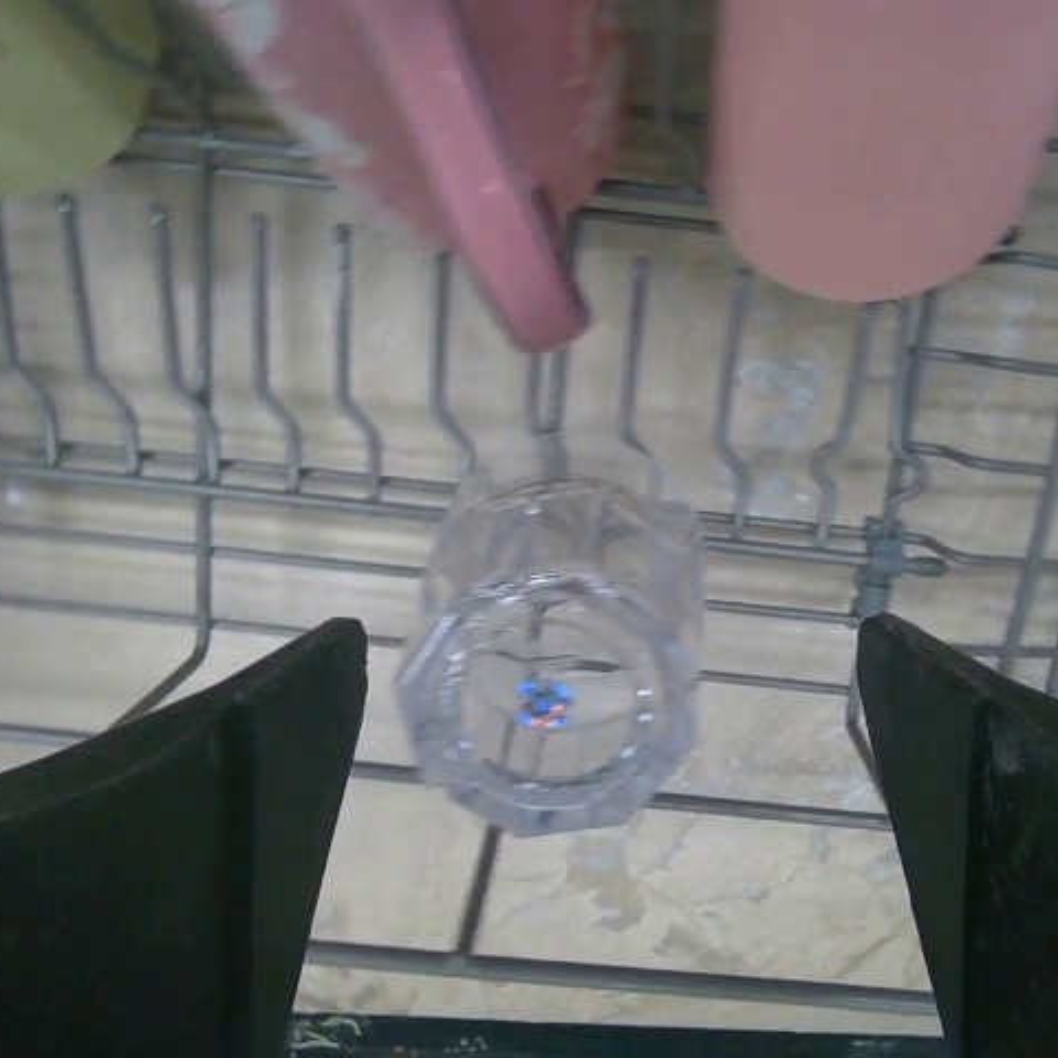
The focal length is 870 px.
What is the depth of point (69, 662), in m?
0.333
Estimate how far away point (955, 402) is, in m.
0.303
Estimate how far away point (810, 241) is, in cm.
21.7
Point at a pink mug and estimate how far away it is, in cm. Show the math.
Pixel: (882, 126)
Opposite edges: (710, 150), (1041, 150)
Apparent size = 1041 - 710 = 331 px
Actual size ≈ 7.7 cm
Distance from the camera = focal length · actual size / apparent size = 870 · 7.7 / 331 = 20.2 cm
